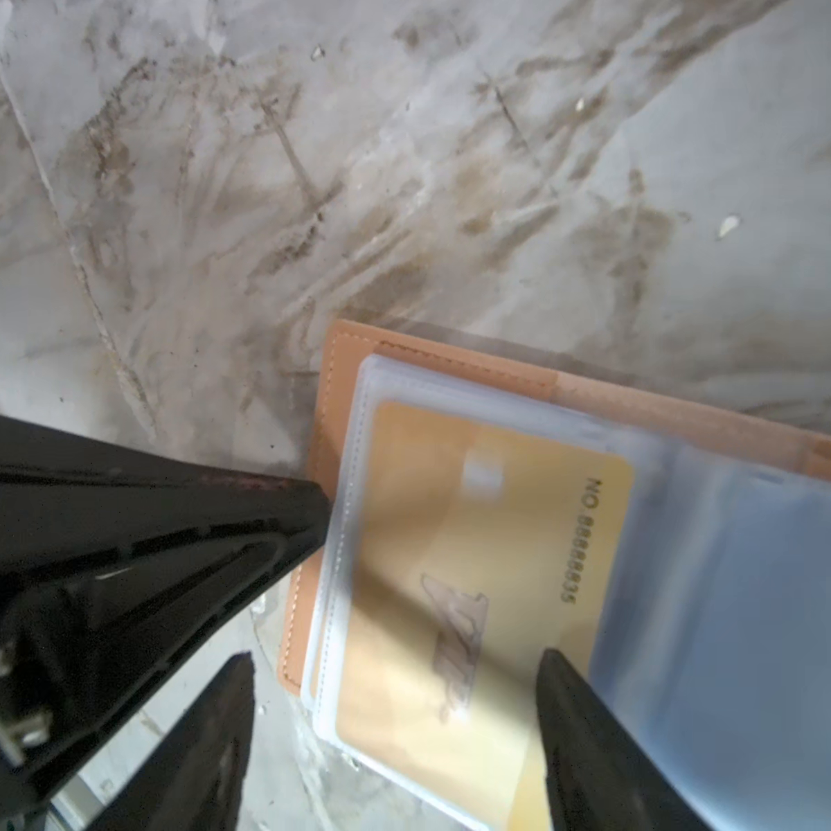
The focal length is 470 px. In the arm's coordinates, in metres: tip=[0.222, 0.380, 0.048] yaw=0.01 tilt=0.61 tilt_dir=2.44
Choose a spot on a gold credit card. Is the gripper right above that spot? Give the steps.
Gold credit card: at (460, 577)
Spot straight below the gripper: (431, 639)
Error right in the image ≈ 0.007 m
Error up in the image ≈ 0.015 m
Image right, in the arm's axes = (cos(yaw), sin(yaw)) = (cos(0.01), sin(0.01)) = (1.000, 0.010)
Image up, in the arm's axes = (-sin(yaw), cos(yaw)) = (-0.010, 1.000)
Move = error right × image right + error up × image up = 0.007 × (1.000, 0.010) + 0.015 × (-0.010, 1.000) = (0.007, 0.015) m
Target = tip + move = (0.222, 0.380) + (0.007, 0.015) = (0.229, 0.395) m
Length of the move = √(0.007² + 0.015²) = 0.017 m
Lined up (within 0.02 m)? 0.017 < 0.02, so yes
